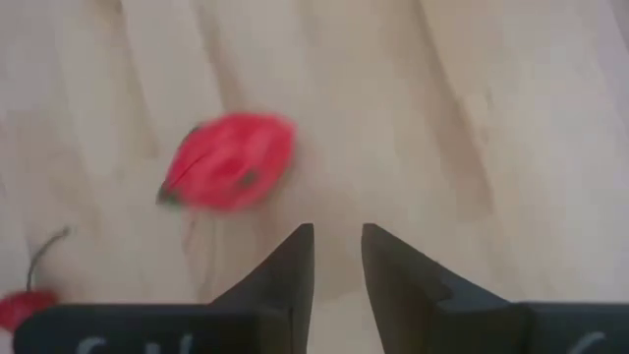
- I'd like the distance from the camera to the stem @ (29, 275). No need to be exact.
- ~19 cm.
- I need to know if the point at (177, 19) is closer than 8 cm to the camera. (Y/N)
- N.
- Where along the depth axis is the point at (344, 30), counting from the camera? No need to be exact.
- ~20 cm.
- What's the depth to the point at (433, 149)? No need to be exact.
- ~19 cm.
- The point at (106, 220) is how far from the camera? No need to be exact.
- ~20 cm.
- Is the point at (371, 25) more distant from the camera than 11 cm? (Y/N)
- Y.
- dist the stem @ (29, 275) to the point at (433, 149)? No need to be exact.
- ~26 cm.
